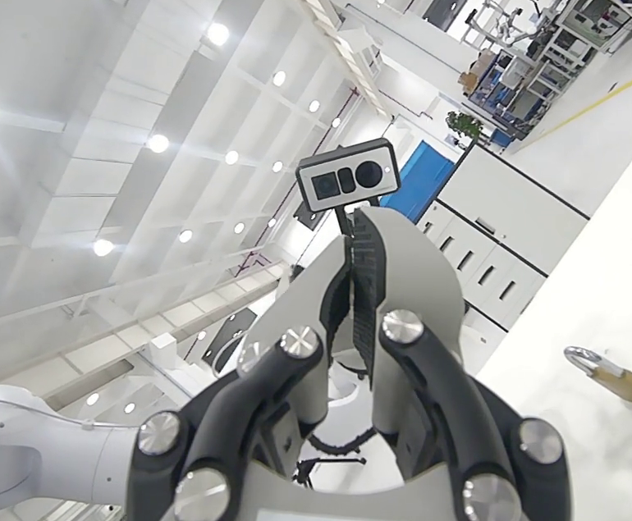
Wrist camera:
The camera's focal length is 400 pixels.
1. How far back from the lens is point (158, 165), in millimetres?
The camera is 4353 millimetres from point (158, 165).
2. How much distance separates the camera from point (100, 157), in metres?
The camera is 3.525 metres from point (100, 157).
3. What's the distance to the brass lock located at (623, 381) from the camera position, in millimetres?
Roughly 258 millimetres.
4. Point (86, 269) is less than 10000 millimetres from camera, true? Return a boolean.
true
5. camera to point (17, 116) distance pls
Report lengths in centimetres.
Somewhere near 285.4 centimetres.
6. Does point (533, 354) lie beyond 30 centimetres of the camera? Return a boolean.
true
